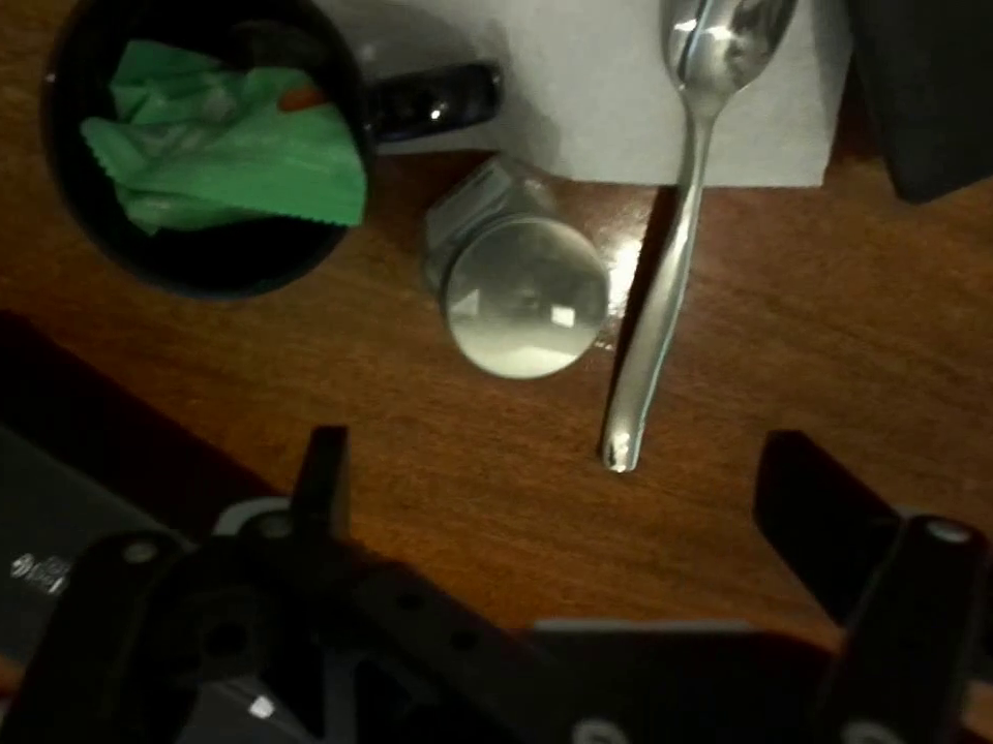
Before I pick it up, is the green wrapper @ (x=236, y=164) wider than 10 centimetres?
nope
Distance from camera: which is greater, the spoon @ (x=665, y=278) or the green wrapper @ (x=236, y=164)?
The more distant is the spoon.
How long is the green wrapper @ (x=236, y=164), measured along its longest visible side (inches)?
That's around 2.8 inches.
